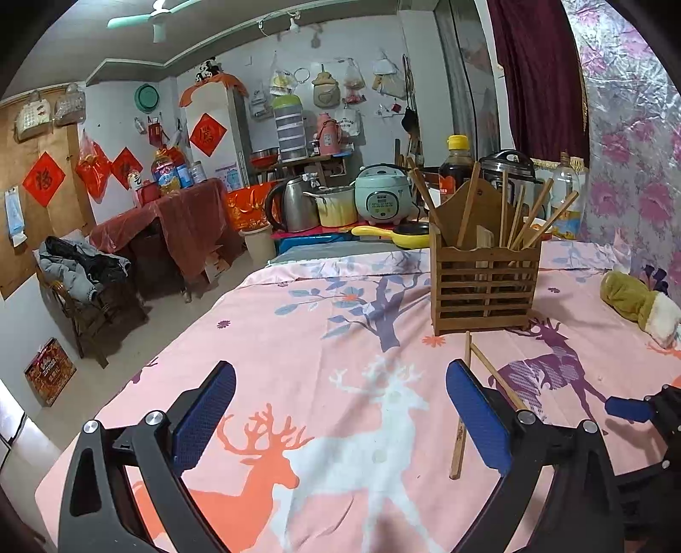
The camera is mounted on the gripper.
From this vantage point, how far off is the surface at (256, 340) in cm? Roughly is fine. Return JSON.
Answer: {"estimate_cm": 37}
Taking depth into account, what's the distance between the surface at (413, 460) and the surface at (170, 312) in cm? Roughly is fine. Return JSON.
Answer: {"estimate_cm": 193}
Order the surface at (170, 312) and the surface at (413, 460) by distance to the camera: which is closest? Return JSON.
Answer: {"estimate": "surface at (413, 460)"}
What's the depth of the surface at (288, 345) in this frame in cm? Roughly is fine. Return JSON.
Answer: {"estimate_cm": 35}
please estimate depth for the surface at (270, 254)
(Unit: cm) Roughly is fine. Return JSON.
Answer: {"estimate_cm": 200}
Could you estimate how far the surface at (362, 349) is from the camera in cm? Roughly is fine. Return JSON.
Answer: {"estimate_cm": 32}
